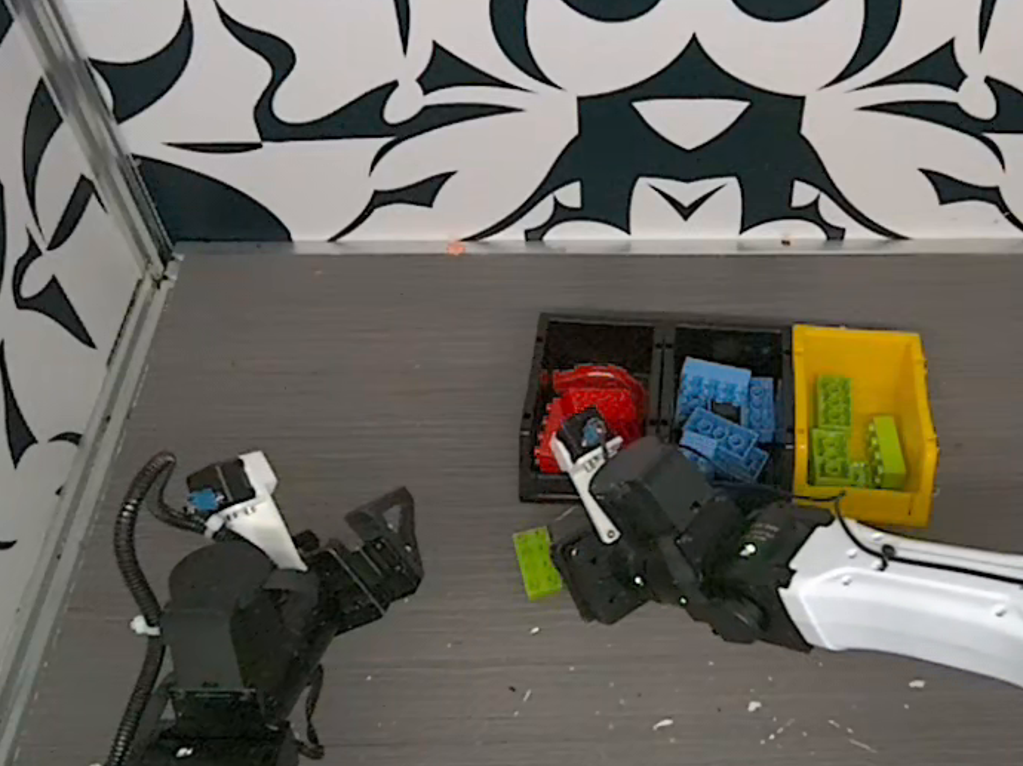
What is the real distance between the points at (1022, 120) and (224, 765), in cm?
96.6
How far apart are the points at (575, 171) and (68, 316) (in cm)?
53.5
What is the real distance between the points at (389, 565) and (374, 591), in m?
0.020
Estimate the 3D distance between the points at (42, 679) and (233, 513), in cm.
37.3
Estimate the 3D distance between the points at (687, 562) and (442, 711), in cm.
33.7
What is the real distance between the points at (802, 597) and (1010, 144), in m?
0.749
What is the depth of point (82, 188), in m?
1.157
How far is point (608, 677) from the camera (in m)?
0.927
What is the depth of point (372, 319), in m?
1.239
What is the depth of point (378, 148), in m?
1.182
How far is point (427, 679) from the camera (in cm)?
92.1
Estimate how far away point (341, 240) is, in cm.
128.1
